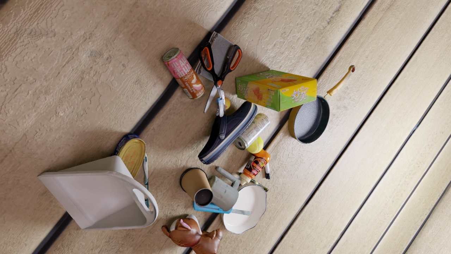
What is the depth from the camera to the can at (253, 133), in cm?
109.6
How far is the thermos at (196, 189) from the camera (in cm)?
102.1
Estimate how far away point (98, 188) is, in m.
0.745
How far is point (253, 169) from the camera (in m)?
1.137
